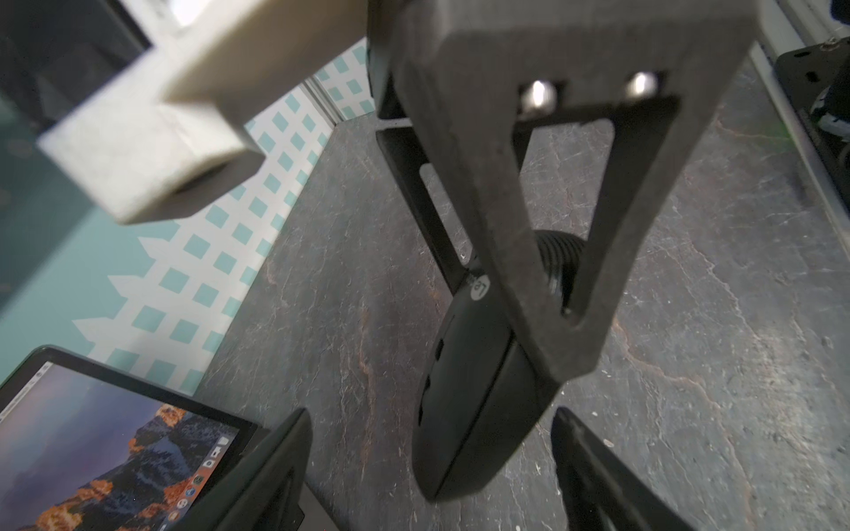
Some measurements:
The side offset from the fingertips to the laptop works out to 0.30 m to the left.
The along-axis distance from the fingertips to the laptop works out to 0.11 m.
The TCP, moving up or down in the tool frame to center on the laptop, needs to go 0.20 m down.
